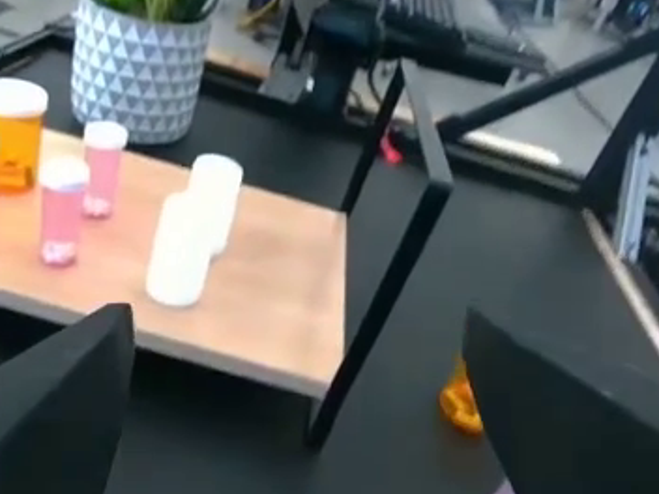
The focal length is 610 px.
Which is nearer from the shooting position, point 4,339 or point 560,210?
point 4,339

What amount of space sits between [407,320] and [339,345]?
0.393 feet

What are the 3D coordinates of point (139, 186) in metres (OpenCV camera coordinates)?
(-0.143, -0.046, 0.439)

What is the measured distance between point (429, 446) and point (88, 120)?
42.8cm

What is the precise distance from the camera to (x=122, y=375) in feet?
0.311

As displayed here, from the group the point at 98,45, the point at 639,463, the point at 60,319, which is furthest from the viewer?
the point at 98,45

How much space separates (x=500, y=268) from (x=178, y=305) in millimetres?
342

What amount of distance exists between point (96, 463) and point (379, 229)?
1.652 feet

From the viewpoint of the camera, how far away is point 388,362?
43.4cm

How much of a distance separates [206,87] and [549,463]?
704mm

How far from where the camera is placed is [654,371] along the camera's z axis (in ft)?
1.742

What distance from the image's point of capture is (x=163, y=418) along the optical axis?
1.096 feet

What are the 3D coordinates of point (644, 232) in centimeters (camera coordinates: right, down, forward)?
(38.8, -1.9, 81.1)

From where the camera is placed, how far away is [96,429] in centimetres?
8.4

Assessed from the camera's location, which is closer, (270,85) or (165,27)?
(165,27)

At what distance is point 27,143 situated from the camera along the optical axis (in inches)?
14.58

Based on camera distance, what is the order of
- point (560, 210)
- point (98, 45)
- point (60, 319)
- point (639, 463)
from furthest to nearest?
point (560, 210) > point (98, 45) > point (60, 319) > point (639, 463)

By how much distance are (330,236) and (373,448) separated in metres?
0.159

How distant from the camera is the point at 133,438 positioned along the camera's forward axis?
31.8cm

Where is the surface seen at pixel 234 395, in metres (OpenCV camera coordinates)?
(-0.058, 0.090, 0.366)

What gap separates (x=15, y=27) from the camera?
2327mm

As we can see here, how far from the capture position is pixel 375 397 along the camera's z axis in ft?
1.319

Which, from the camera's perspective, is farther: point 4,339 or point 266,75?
point 266,75
